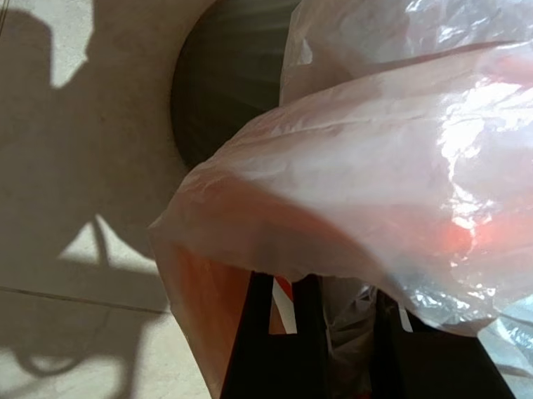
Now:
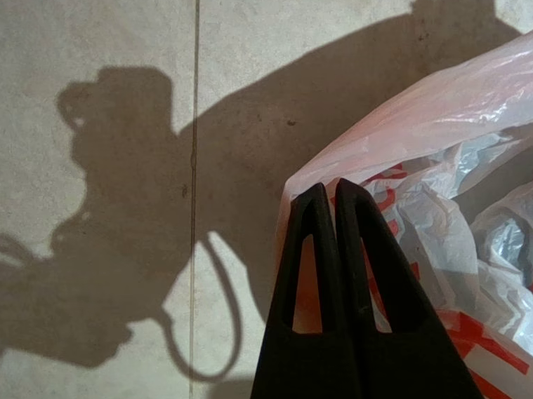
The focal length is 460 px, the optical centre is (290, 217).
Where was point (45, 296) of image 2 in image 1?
out of view
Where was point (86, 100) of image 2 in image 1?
out of view
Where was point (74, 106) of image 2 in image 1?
out of view
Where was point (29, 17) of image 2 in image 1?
out of view
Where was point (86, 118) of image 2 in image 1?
out of view
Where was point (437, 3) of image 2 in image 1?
out of view
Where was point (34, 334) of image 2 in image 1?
out of view
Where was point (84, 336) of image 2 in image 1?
out of view
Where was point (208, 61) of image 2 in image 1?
out of view
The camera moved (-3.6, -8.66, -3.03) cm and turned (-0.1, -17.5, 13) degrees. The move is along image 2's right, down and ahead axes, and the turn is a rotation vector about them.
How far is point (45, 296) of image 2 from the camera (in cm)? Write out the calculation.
In image 1: out of view, so can't triangulate
Estimated depth ≈ 36.1 cm
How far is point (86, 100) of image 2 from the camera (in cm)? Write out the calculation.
In image 1: out of view, so can't triangulate
Estimated depth ≈ 34.1 cm
